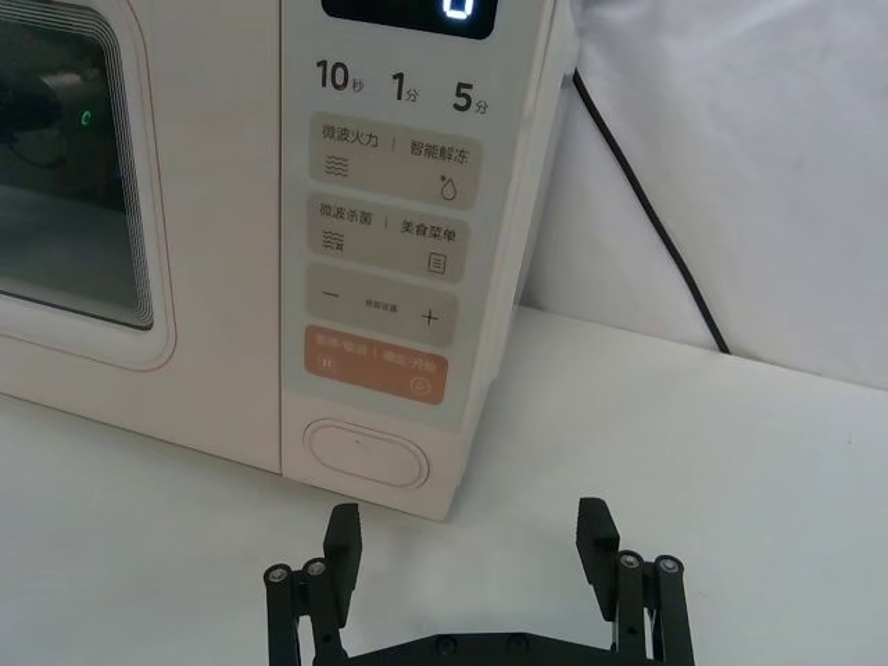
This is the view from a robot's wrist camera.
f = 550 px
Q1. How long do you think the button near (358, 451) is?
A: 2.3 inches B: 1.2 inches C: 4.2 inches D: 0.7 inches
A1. A

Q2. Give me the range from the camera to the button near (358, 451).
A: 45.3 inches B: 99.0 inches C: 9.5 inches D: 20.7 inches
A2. C

